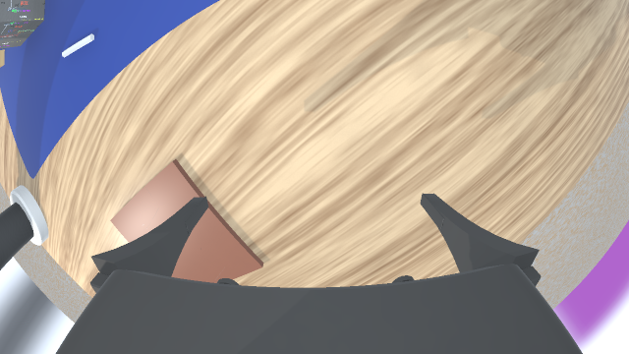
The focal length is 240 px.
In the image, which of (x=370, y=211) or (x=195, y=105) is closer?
(x=195, y=105)

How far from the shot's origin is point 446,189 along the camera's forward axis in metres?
0.167

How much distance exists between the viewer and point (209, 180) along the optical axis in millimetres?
161

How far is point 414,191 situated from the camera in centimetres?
16.7

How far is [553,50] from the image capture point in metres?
0.117

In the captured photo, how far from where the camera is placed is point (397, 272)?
20.2 cm

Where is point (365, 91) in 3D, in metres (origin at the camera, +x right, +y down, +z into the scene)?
(0.031, -0.051, 0.139)

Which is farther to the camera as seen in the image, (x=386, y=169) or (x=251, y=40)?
(x=386, y=169)

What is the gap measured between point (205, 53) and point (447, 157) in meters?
0.176

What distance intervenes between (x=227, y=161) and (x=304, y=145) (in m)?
0.053

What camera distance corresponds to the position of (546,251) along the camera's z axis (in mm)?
1315

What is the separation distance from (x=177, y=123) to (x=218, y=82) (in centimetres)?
4.1

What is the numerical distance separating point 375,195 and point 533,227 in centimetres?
20.8

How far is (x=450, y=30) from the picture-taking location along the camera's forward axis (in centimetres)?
12.1

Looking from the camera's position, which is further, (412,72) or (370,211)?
(370,211)

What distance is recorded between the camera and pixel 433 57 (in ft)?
0.423

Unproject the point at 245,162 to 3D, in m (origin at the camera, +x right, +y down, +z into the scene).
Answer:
(-0.046, -0.009, 0.156)
